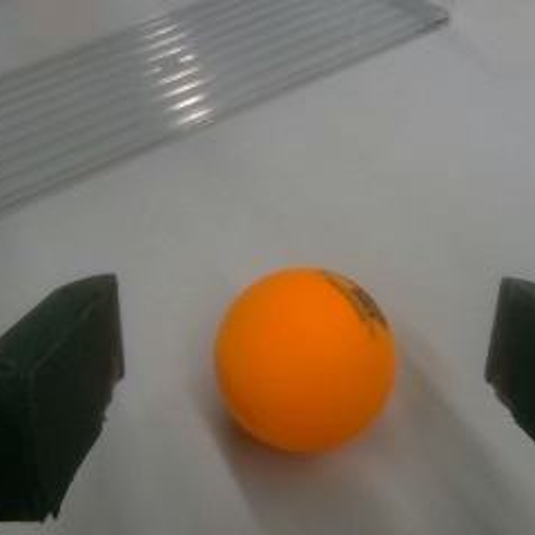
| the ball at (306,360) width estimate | 0.04 metres. |
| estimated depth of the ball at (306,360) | 0.09 metres. |
